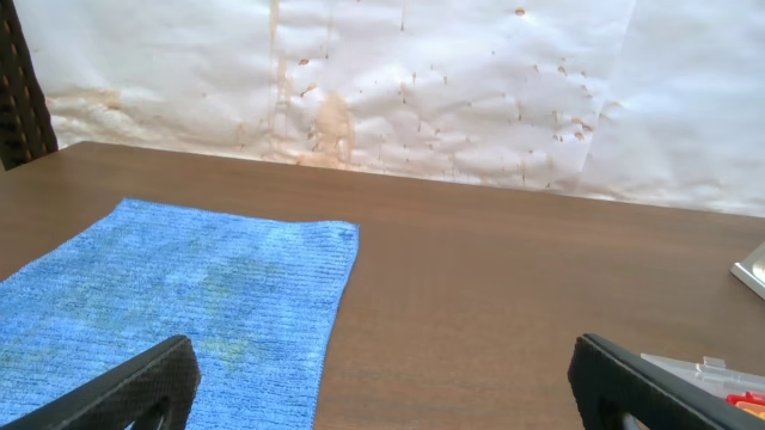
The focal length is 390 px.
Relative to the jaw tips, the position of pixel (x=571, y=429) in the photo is lower.
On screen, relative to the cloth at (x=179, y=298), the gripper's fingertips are lower.
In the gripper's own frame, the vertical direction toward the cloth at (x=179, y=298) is down.
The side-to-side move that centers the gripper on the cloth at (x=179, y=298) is 19 cm left.
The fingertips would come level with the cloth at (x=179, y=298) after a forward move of 19 cm.
